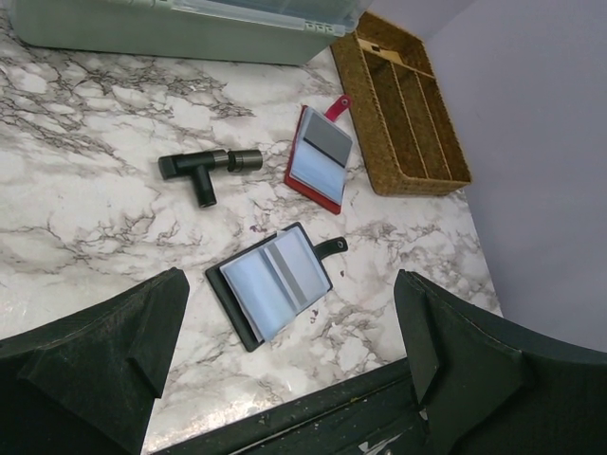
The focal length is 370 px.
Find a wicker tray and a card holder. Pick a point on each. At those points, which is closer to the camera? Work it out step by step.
Wicker tray: pixel (410, 146), depth ≈ 67.1 cm
Card holder: pixel (283, 296), depth ≈ 44.9 cm
Comparison: 44.9 < 67.1
Closer to the camera: card holder
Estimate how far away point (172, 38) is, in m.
0.420
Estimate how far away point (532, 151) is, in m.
0.781
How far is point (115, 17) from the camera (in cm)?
35.4
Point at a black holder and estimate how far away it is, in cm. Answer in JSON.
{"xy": [323, 250], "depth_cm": 51.9}
